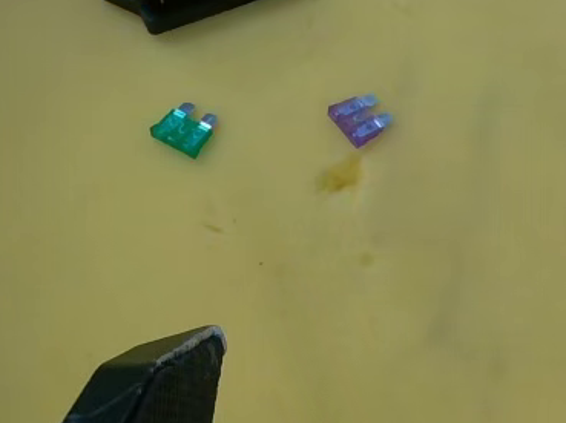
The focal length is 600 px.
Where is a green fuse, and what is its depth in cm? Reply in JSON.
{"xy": [178, 129], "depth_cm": 20.4}
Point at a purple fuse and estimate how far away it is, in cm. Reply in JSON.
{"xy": [355, 118], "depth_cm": 21.4}
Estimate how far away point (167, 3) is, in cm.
21.4
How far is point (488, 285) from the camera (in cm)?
20.3
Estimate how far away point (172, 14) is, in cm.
21.5
